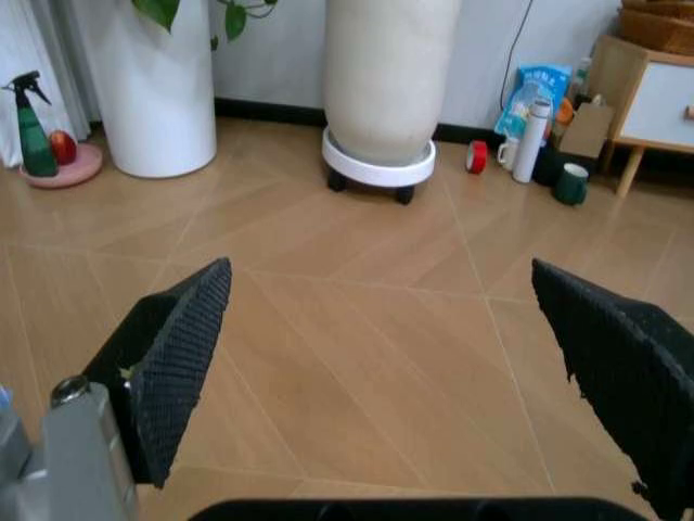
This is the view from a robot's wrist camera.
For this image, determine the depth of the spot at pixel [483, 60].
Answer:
143 cm.
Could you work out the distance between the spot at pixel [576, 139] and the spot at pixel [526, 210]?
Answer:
29 cm.
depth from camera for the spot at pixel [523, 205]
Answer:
122 cm.
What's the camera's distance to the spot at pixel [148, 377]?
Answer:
6 cm.
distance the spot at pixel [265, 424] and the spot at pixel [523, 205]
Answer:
105 cm.
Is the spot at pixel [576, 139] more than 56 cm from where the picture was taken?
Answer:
Yes.
